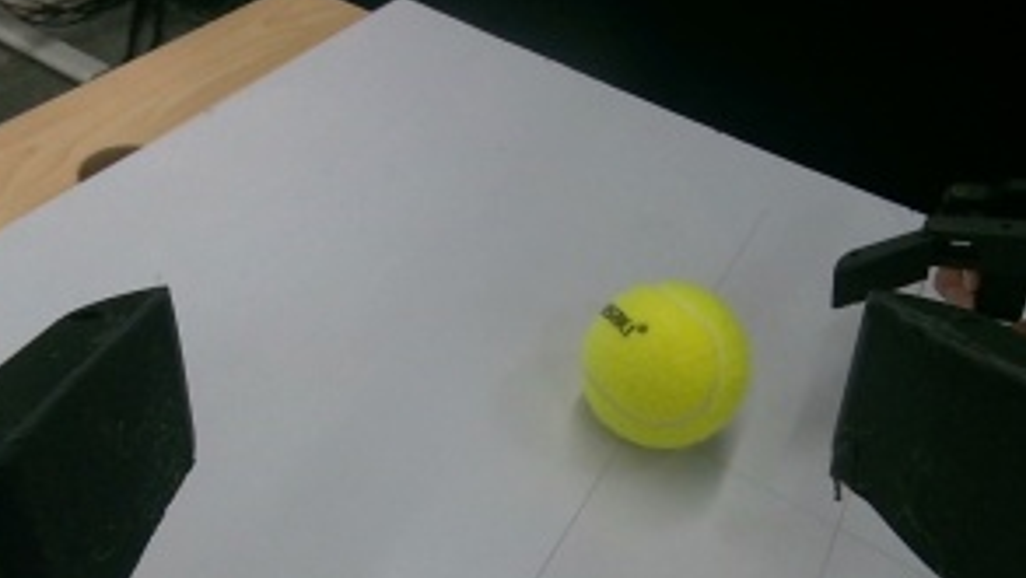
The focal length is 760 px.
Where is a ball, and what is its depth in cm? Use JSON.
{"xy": [667, 362], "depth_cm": 28.1}
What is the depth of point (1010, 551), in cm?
7.2
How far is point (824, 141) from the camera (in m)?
1.00
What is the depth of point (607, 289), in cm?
38.6
